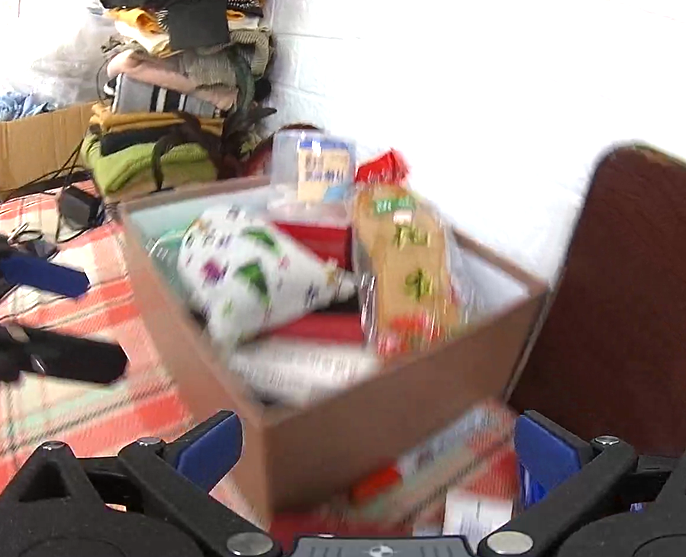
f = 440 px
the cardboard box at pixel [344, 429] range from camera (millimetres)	236
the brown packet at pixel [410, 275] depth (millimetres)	326
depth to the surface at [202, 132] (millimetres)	535
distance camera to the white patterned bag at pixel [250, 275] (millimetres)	282
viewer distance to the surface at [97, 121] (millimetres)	649
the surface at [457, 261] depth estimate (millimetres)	353
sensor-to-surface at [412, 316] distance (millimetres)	296
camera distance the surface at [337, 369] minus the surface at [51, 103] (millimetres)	-540
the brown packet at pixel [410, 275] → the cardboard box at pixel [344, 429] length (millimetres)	134
